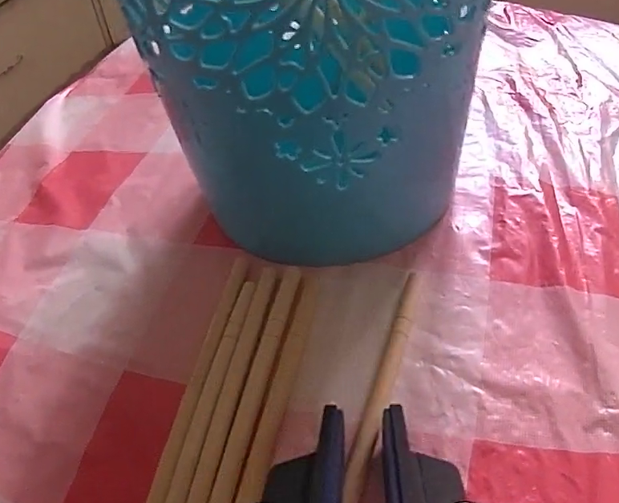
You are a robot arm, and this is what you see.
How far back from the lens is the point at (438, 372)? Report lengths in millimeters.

134

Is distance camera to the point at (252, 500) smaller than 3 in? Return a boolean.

false

